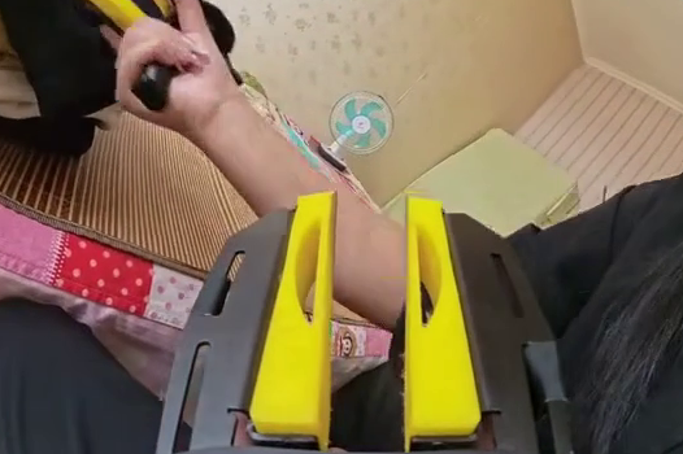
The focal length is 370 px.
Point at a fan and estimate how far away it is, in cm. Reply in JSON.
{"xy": [359, 122], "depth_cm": 205.7}
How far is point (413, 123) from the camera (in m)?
2.552
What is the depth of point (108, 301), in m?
0.337
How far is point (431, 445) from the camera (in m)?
0.060
